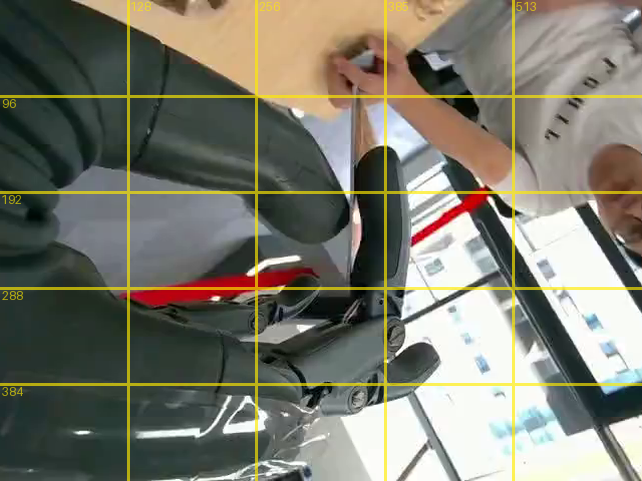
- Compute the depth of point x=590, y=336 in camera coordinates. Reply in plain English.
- The scene depth at point x=590, y=336 is 299.3 centimeters.
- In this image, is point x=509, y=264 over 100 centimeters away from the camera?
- yes
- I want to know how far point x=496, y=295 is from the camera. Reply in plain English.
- Point x=496, y=295 sits 349.5 centimeters from the camera.
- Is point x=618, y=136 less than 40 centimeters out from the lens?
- no
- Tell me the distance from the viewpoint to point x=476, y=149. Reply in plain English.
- Point x=476, y=149 has a depth from the camera of 78.4 centimeters.
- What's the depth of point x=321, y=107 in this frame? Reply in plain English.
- Point x=321, y=107 sits 68.7 centimeters from the camera.
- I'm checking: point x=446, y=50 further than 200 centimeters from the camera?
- no
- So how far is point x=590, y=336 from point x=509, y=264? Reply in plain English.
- The Euclidean distance from point x=590, y=336 to point x=509, y=264 measures 77.6 centimeters.
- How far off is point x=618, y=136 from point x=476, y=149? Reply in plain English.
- The Euclidean distance from point x=476, y=149 to point x=618, y=136 measures 32.7 centimeters.
